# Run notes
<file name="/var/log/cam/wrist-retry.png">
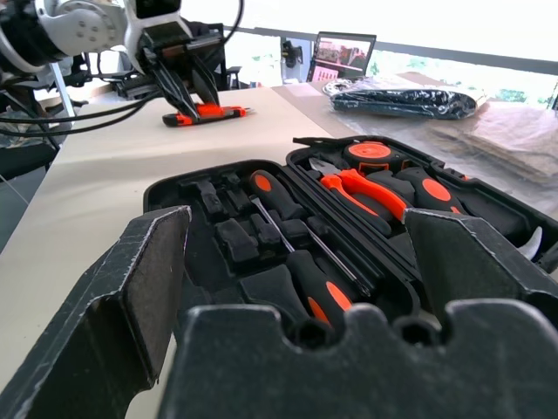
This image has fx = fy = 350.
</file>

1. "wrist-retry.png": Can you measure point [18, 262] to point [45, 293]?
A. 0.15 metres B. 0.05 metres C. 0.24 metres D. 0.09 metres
B
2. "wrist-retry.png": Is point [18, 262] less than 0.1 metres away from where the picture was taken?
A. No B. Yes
A
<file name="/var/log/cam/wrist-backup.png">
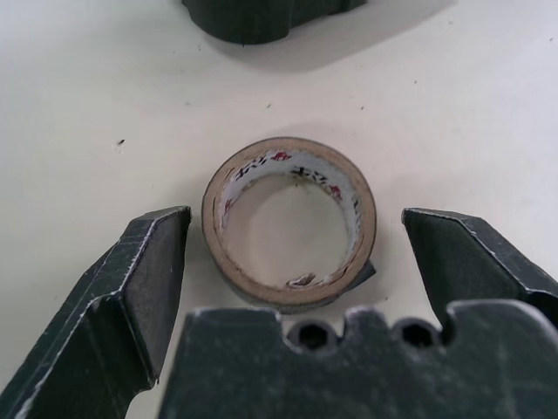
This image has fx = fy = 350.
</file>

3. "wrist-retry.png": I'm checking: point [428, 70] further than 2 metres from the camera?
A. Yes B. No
B
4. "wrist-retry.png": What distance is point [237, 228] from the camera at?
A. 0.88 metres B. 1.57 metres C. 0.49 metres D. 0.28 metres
D
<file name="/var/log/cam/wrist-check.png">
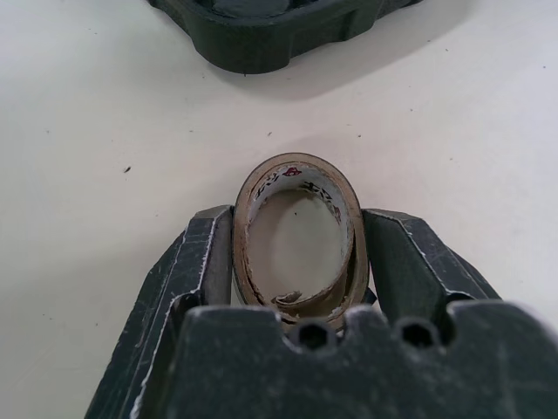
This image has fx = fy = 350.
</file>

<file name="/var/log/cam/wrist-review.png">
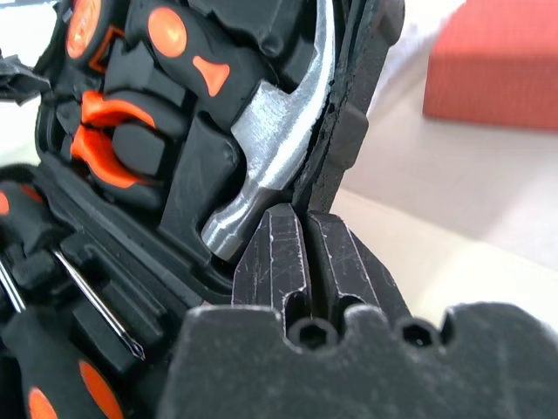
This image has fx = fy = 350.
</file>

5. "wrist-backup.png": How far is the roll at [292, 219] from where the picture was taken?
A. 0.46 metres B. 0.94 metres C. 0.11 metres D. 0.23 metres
C
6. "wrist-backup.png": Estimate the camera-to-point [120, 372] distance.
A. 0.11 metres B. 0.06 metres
B
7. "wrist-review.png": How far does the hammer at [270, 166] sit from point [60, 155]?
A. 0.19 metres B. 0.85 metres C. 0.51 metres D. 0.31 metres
A
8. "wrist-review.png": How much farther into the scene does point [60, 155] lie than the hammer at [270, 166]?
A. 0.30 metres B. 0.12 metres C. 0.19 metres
B
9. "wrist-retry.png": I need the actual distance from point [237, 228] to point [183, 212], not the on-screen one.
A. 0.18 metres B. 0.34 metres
A
